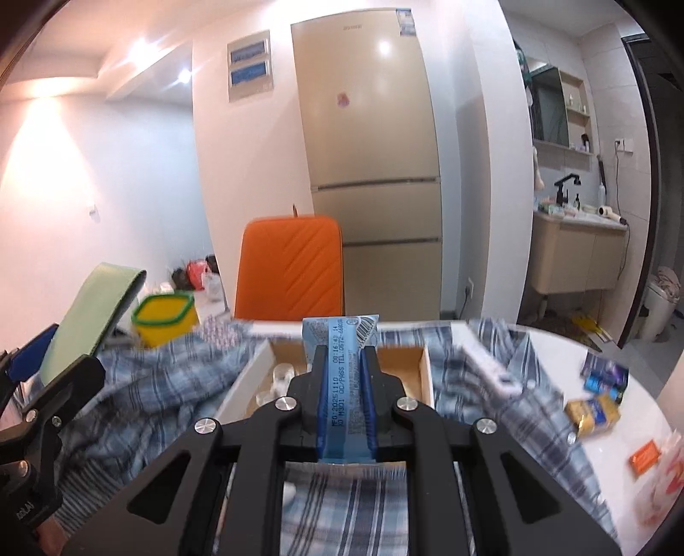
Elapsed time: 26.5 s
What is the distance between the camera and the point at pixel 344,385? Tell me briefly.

0.106 meters or so.

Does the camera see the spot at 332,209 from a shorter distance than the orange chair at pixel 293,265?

No.

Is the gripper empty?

No, it is holding something.

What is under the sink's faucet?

A white basin on a cabinet

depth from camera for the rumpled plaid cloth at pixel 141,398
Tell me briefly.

Around 0.252 meters.

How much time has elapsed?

26.5 s

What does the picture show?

A gripper holds a blue packet above an open box and plaid cloth on a white table, with an orange chair, a tall refrigerator and a sink area behind.

